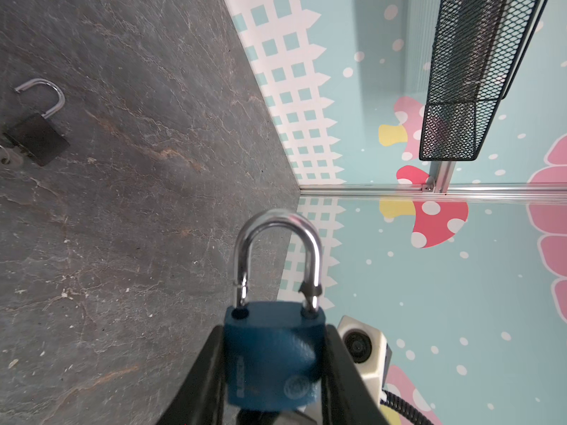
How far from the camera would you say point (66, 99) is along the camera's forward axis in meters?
0.21

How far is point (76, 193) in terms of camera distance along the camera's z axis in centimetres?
22.3

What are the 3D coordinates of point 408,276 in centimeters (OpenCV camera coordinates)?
(33.8, 16.3, 67.4)

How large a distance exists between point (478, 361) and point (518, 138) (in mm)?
480

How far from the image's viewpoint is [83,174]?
0.746 feet

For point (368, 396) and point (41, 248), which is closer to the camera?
point (368, 396)

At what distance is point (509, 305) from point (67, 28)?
88.7 centimetres

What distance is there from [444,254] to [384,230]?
6.23 inches

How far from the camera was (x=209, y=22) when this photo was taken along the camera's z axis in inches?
15.12

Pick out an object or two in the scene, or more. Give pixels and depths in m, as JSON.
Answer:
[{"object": "padlock", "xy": [271, 353], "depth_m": 0.085}]

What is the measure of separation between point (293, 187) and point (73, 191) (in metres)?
0.63

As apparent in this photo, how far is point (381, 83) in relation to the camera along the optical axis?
537 mm

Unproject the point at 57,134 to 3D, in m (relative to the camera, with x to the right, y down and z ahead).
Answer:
(-0.201, -0.065, 0.197)

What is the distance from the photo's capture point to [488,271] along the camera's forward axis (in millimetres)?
626

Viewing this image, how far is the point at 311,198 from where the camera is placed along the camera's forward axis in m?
0.91

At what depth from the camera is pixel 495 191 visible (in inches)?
27.41

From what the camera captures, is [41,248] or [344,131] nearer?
[41,248]

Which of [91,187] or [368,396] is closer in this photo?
[368,396]
